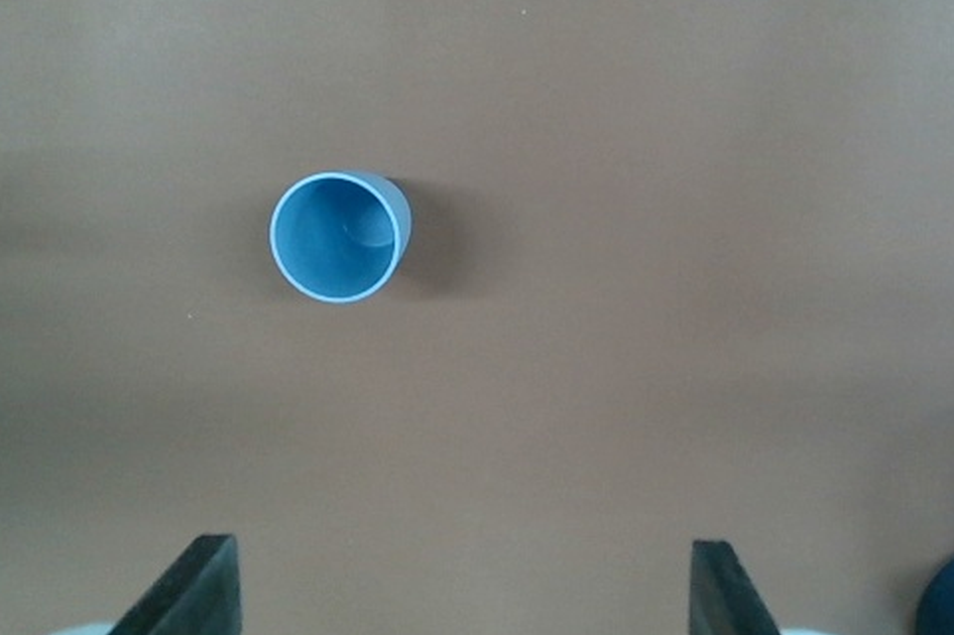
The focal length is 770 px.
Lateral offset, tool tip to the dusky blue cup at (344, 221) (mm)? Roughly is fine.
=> 114 to the left
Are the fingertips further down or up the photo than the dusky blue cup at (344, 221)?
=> down
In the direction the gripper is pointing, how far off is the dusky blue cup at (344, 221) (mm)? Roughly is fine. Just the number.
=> 398
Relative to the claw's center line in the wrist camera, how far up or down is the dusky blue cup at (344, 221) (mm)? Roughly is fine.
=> 56 up
